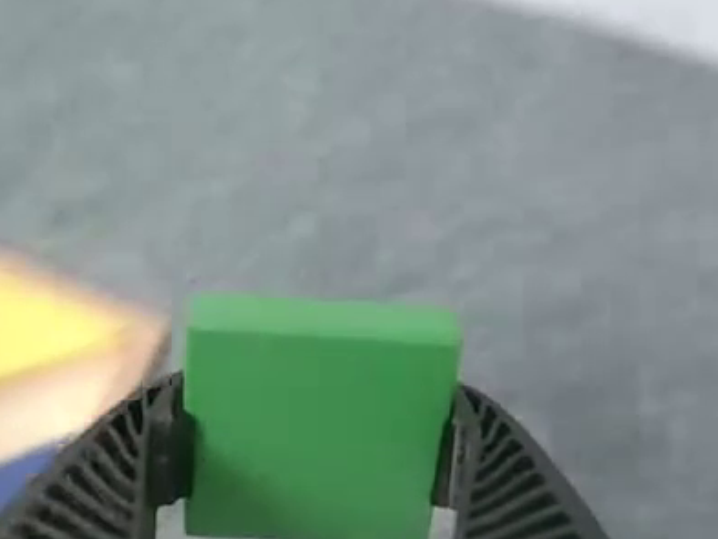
As the crow flies, the surface at [167, 242] to the surface at [516, 99] is 21 cm.
Between the surface at [17, 399] and the surface at [516, 99], the one that comes first in depth is the surface at [17, 399].
The surface at [249, 148] and the surface at [17, 399] sit about 16 cm from each other.
